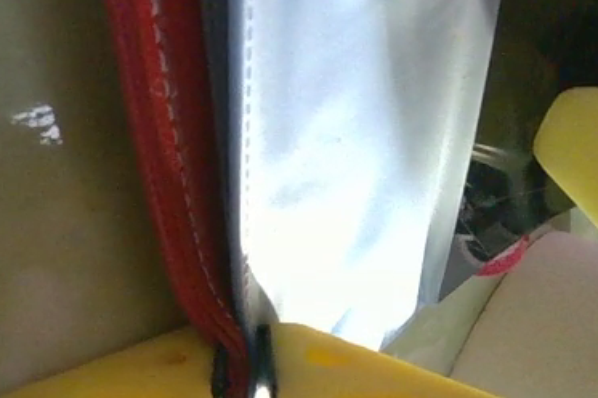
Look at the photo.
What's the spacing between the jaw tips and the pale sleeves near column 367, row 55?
Estimated at 0.043 m.
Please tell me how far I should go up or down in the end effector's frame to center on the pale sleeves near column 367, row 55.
It's 0.040 m up.
